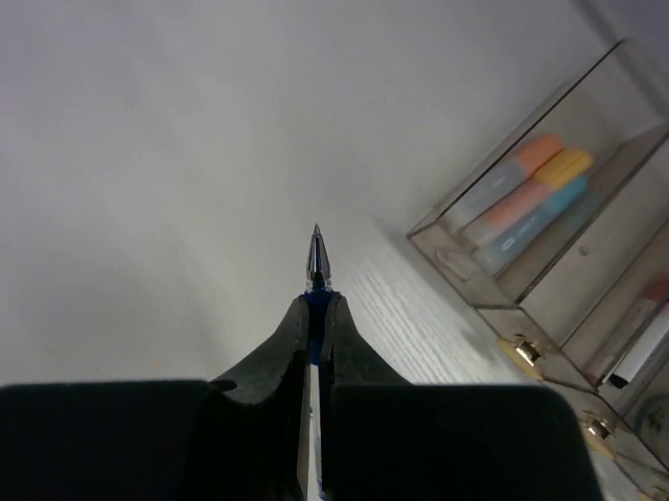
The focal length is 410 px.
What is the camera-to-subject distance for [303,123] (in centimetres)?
32.8

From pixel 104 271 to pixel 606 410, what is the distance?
0.36 meters

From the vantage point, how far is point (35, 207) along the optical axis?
28.9cm

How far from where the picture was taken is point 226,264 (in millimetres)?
306

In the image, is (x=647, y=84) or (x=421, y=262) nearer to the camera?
(x=421, y=262)

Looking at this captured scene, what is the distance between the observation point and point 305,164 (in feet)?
1.07

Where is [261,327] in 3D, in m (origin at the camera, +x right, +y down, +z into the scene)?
(-0.055, 0.054, 0.305)

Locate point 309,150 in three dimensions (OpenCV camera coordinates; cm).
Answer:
(-2.1, -8.1, 32.7)

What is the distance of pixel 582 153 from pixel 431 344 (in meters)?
0.20

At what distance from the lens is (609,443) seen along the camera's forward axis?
30.4cm

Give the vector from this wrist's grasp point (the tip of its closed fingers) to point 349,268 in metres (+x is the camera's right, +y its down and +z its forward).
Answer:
(0.015, -0.007, 0.172)

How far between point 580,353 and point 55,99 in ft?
1.50

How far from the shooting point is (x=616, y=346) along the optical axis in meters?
0.34

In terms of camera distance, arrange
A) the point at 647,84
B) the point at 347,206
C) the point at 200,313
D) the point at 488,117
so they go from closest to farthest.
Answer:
the point at 200,313, the point at 347,206, the point at 488,117, the point at 647,84

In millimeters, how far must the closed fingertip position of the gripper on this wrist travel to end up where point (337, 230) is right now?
178

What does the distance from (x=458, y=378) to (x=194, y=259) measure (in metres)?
0.22

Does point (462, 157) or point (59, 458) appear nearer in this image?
point (59, 458)

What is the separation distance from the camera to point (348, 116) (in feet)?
1.10

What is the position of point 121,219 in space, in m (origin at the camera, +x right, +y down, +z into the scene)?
(-0.156, -0.025, 0.297)

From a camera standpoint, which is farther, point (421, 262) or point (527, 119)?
point (527, 119)

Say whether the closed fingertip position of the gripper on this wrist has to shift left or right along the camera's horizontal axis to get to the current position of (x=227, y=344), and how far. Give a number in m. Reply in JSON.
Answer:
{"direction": "left", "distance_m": 0.074}

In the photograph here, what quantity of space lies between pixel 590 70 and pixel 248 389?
42.9 cm

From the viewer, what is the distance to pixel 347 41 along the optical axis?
1.126 ft

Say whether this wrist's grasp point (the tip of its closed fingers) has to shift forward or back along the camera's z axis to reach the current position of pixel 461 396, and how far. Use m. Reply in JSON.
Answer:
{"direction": "back", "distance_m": 0.116}

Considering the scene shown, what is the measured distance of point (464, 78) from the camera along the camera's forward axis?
35.7cm

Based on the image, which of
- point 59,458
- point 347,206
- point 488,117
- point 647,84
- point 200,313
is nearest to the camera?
point 59,458

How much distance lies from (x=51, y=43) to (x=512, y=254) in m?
0.39
